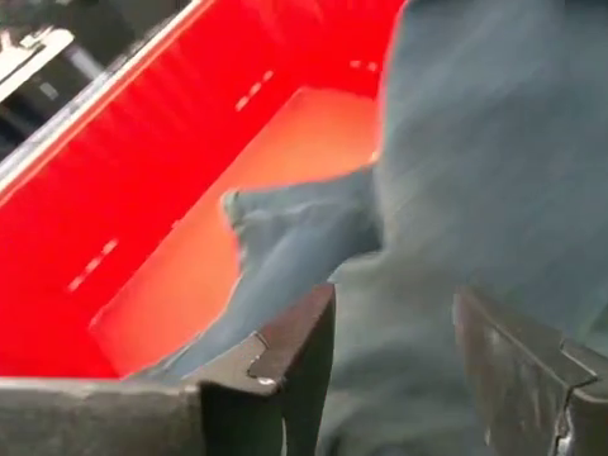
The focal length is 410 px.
Query: Give me the range from the camera to the spot at pixel <507, 398>. Measure in meters. Just the number.
Result: 0.070
Query: Depth reading at the spot at pixel <60, 233>? Measure in meters. Just the number.
Result: 0.568
Query: Which of the spot at pixel <126, 366> and the spot at pixel <215, 215> is at the front, depth-wise?
Result: spot at pixel <126, 366>
Query: The spot at pixel <502, 430> vs the spot at pixel <191, 240>, which is nearer the lens?
Result: spot at pixel <502, 430>
Query: Find the real distance, not the image one, between the spot at pixel <321, 114> and the spot at pixel <507, 398>. Measure in meters. Just the number.
Result: 0.622
Query: depth of the spot at pixel <321, 114>
Measure in meters. Just the number.
Result: 0.656
Query: How much distance lies between the spot at pixel <215, 215> and the spot at pixel <502, 430>, point to point? Measure in meters. Just the number.
Result: 0.599
